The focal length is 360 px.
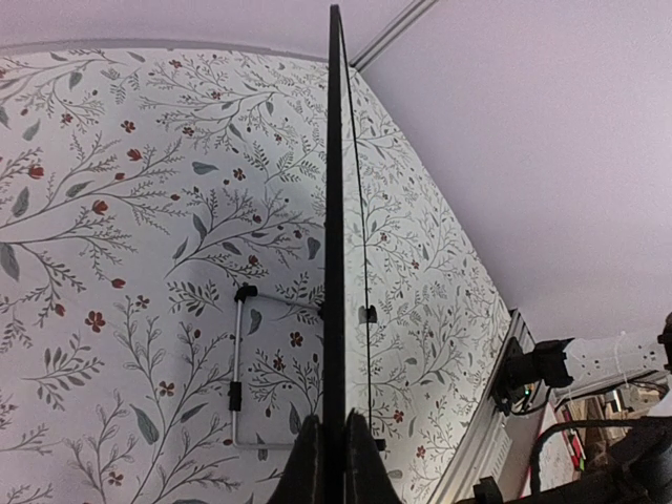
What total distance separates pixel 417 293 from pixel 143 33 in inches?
22.22

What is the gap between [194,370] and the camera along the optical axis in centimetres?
27.7

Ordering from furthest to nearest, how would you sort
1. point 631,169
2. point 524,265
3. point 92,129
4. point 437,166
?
1. point 437,166
2. point 524,265
3. point 631,169
4. point 92,129

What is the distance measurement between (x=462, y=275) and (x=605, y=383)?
51.6cm

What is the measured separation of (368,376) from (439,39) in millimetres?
729

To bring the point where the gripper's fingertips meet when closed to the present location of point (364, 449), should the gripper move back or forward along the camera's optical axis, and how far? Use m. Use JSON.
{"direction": "back", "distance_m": 0.021}

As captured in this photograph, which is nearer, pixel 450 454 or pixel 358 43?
pixel 450 454

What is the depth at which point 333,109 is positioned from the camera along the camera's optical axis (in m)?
0.138

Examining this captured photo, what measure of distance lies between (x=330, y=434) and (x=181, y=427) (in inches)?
8.96

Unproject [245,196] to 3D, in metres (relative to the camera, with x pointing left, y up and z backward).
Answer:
(0.100, 0.058, -0.398)

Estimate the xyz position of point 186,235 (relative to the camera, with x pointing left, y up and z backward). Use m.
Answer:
(0.142, 0.011, -0.328)

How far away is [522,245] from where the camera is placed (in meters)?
0.737

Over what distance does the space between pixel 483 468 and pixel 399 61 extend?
86.8cm

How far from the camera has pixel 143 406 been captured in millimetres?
234

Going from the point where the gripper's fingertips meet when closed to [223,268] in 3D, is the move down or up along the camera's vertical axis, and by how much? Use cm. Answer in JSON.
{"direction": "up", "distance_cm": 3.1}

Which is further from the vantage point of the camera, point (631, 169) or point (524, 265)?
point (524, 265)

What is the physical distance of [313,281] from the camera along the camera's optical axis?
410mm

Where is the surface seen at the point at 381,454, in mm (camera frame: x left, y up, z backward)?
(-55, -235, -359)

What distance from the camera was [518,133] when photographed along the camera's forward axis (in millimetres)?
673

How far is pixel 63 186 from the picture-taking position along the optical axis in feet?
0.845

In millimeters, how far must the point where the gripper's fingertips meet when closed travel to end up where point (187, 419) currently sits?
217

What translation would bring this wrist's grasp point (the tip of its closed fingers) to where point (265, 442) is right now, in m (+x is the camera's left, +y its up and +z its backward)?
(0.061, -0.123, -0.191)

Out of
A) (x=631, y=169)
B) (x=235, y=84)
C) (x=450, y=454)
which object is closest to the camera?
(x=450, y=454)

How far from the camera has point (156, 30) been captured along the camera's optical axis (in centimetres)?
41.0

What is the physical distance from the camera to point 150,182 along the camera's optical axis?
1.061ft

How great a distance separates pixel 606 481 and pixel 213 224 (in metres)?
0.455
